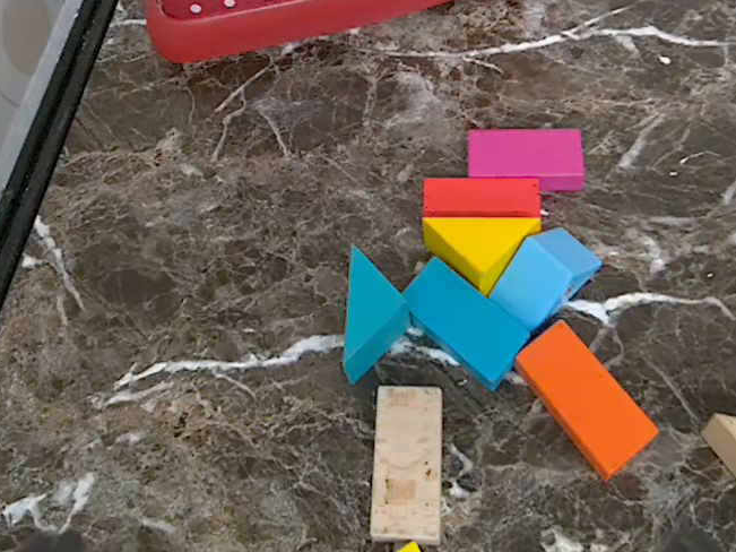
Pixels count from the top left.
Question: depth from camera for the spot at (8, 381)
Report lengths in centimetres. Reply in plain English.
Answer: The distance from the camera to the spot at (8, 381) comes out to 40.4 cm.

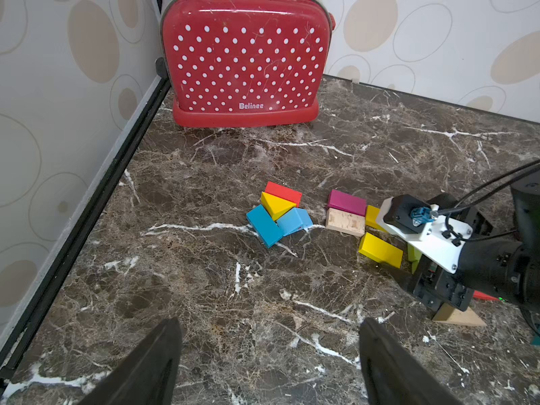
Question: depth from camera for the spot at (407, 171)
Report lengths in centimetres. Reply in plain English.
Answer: The distance from the camera to the spot at (407, 171) comes out to 44.1 cm.

